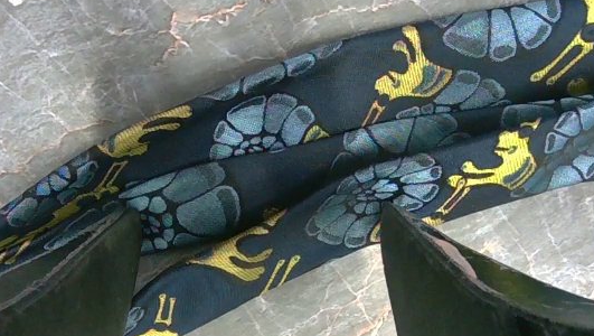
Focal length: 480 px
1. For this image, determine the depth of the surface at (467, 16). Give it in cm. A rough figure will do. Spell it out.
fifteen centimetres
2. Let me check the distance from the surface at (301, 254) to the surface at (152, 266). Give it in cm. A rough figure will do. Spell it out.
five centimetres
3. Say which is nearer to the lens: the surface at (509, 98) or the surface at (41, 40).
the surface at (41, 40)
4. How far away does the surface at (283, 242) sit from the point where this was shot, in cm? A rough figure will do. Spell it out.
fifteen centimetres
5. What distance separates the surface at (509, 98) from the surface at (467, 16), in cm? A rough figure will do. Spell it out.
three centimetres
